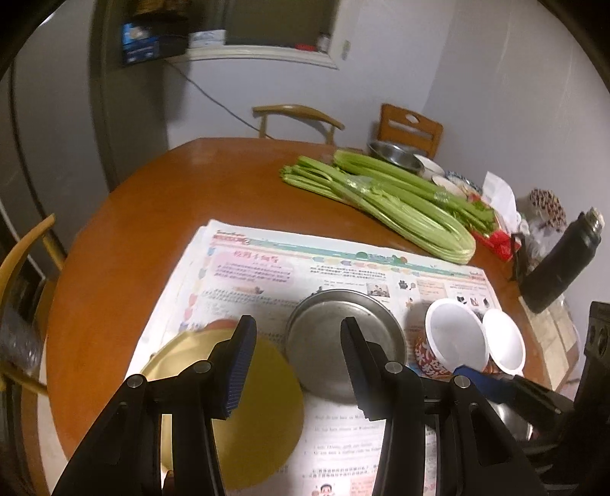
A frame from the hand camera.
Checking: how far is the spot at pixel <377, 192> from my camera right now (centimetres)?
Estimated at 38.5cm.
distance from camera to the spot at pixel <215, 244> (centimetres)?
31.7cm, roughly.
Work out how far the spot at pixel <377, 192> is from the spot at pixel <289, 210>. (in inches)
roughly 6.2in
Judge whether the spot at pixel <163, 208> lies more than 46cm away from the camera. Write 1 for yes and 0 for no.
0
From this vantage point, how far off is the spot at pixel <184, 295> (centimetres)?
About 25.6cm from the camera.
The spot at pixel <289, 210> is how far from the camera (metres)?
That's 0.398m.
